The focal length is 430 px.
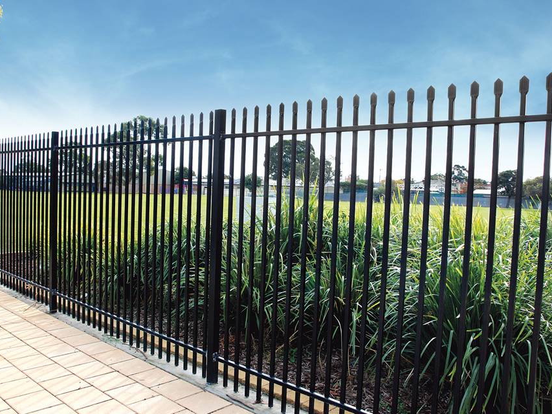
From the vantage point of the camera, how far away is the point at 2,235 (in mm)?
6528

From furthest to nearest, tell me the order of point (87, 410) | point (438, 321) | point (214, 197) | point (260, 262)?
point (260, 262)
point (214, 197)
point (87, 410)
point (438, 321)

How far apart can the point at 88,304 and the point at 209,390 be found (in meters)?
2.16

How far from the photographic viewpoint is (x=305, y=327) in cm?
390

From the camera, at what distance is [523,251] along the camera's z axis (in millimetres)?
3567

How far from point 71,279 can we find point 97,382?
7.23 ft

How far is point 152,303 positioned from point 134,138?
1.61 meters

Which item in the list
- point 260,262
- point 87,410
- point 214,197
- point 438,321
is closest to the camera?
point 438,321

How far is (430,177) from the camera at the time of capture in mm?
2340

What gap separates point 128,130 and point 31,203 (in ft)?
8.47

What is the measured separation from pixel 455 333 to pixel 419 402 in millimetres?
555

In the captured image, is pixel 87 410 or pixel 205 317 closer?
pixel 87 410

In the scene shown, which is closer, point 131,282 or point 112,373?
point 112,373

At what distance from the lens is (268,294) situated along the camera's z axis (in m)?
4.12

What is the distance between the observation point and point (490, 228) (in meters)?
2.20

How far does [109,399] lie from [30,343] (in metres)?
1.62

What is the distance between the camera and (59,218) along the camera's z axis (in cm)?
514

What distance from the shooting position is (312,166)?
6.08m

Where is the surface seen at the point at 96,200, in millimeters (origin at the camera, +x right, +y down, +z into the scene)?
(-1956, -75, 4585)

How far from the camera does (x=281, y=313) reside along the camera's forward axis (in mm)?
3833

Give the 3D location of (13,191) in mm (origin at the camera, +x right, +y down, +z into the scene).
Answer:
(-3865, -225, 6189)

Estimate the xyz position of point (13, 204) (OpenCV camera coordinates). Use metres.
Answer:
(-3.91, -0.04, 6.26)

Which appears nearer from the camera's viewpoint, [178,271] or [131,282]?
[178,271]
